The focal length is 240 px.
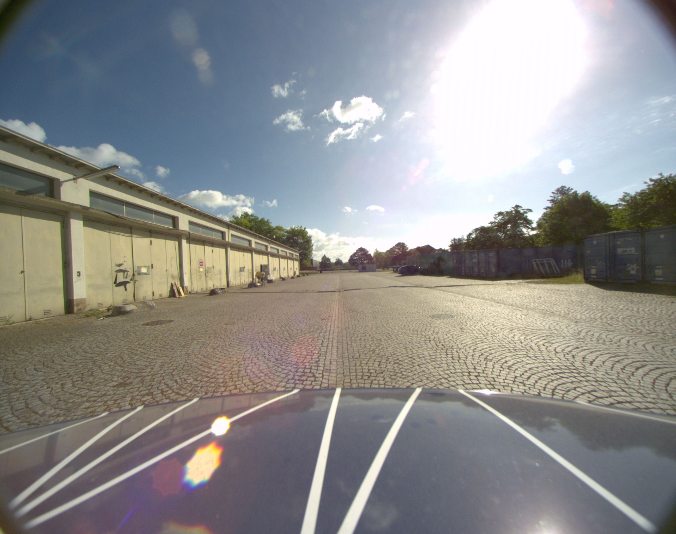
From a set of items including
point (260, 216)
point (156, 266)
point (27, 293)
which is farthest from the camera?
point (260, 216)

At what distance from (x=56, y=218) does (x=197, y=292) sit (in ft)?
28.4

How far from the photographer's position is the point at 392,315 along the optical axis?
7.63 meters

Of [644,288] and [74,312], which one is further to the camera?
[644,288]

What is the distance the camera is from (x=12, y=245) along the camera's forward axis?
23.4 ft

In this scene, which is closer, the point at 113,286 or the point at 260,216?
the point at 113,286

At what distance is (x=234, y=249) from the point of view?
22.1m

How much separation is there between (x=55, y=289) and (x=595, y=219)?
2315 inches

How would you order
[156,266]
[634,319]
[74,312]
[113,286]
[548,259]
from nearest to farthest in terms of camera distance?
1. [634,319]
2. [74,312]
3. [113,286]
4. [156,266]
5. [548,259]

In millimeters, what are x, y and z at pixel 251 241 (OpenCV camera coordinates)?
(-9683, -3074, 26237)

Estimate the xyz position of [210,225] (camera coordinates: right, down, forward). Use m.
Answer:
(-9.66, -3.30, 17.79)

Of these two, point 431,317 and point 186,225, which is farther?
point 186,225

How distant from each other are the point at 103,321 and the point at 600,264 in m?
22.1

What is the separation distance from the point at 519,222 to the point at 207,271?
58375 millimetres

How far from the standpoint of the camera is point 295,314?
8.56m

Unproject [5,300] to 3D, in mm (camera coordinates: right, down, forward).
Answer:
(-9723, 900, 6912)

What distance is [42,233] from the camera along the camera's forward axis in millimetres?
7855

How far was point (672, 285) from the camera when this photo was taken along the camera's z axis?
387 inches

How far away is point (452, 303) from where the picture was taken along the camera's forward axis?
9620 mm

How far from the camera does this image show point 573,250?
20434mm

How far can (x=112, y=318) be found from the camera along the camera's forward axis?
25.9ft

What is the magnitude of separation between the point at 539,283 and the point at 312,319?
1528 centimetres

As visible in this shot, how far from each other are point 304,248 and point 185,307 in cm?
5161
